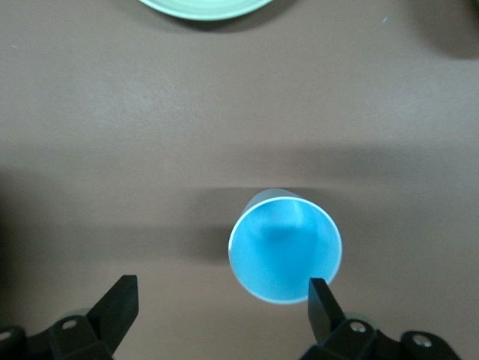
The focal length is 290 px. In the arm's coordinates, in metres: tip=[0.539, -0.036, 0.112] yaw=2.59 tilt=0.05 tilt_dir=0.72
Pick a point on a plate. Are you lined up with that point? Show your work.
Plate: at (188, 11)
Where the gripper would land: (228, 261)
Gap right in the image ~ -0.031 m
Gap up in the image ~ 0.189 m
Image right, in the arm's axes = (cos(yaw), sin(yaw)) = (cos(2.59), sin(2.59)) = (-0.852, 0.524)
Image up, in the arm's axes = (-sin(yaw), cos(yaw)) = (-0.524, -0.852)
Move = gap right * image right + gap up * image up = -0.031 * (-0.852, 0.524) + 0.189 * (-0.524, -0.852) = (-0.073, -0.177) m
Goal = tip + move = (0.539, -0.036) + (-0.073, -0.177) = (0.466, -0.213) m
Length of the move = sqrt((-0.073)**2 + (-0.177)**2) = 0.191 m
Lined up (within 0.02 m)? 0.191 >= 0.02, so no
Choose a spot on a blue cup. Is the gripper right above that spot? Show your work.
Blue cup: at (285, 240)
Where the gripper would land: (228, 261)
Gap right in the image ~ 0.050 m
Gap up in the image ~ -0.009 m (measured parallel to the ground, though from here the point appears above the landing spot)
Image right, in the arm's axes = (cos(yaw), sin(yaw)) = (cos(2.59), sin(2.59)) = (-0.852, 0.524)
Image up, in the arm's axes = (-sin(yaw), cos(yaw)) = (-0.524, -0.852)
Move = gap right * image right + gap up * image up = 0.050 * (-0.852, 0.524) + (-0.009) * (-0.524, -0.852) = (-0.038, 0.034) m
Goal = tip + move = (0.539, -0.036) + (-0.038, 0.034) = (0.501, -0.002) m
Length of the move = sqrt((-0.038)**2 + 0.034**2) = 0.051 m
Lined up (within 0.02 m)? 0.051 >= 0.02, so no
